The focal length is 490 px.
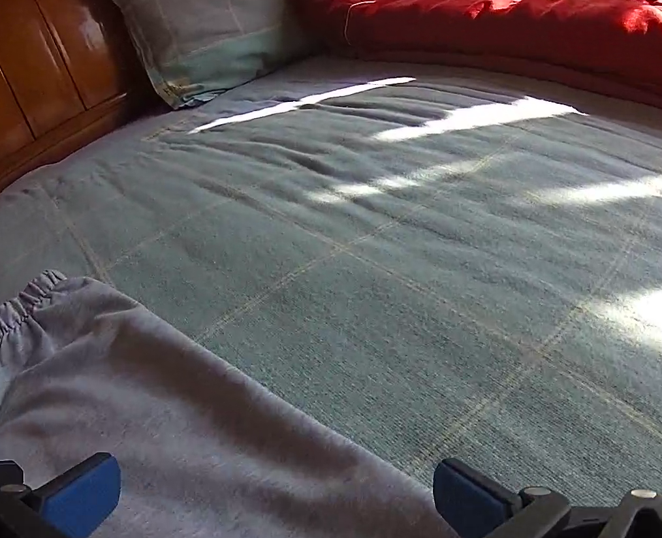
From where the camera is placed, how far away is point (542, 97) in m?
0.572

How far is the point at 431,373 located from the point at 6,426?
27.3 cm

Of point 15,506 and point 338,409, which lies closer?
point 15,506

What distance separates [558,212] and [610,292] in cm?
10.0

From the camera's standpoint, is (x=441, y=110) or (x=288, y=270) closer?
(x=288, y=270)

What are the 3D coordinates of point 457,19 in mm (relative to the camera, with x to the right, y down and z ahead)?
(216, -418, 715)

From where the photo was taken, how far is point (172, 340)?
272 mm

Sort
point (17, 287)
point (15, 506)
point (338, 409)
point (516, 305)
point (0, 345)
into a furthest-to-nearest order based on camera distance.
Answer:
1. point (17, 287)
2. point (0, 345)
3. point (516, 305)
4. point (338, 409)
5. point (15, 506)

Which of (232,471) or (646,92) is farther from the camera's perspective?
(646,92)

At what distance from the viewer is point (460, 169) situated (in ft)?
1.419

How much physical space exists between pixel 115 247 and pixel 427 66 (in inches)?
24.28

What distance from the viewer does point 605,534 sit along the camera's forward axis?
0.065 m

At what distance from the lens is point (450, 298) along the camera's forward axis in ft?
0.935

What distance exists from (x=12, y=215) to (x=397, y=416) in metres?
0.685

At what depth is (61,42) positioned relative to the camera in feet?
2.692

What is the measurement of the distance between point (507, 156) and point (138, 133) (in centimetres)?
65.3

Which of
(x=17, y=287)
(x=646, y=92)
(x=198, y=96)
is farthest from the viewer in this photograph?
(x=198, y=96)

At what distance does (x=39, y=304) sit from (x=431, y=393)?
284mm

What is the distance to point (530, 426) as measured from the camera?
0.666 ft

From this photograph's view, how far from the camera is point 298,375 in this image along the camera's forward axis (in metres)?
0.255

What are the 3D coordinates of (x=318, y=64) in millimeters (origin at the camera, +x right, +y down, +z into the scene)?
(-18, -432, 965)

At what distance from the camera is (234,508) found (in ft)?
0.621

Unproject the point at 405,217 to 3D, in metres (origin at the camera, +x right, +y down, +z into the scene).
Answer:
(0.058, -0.041, 0.377)
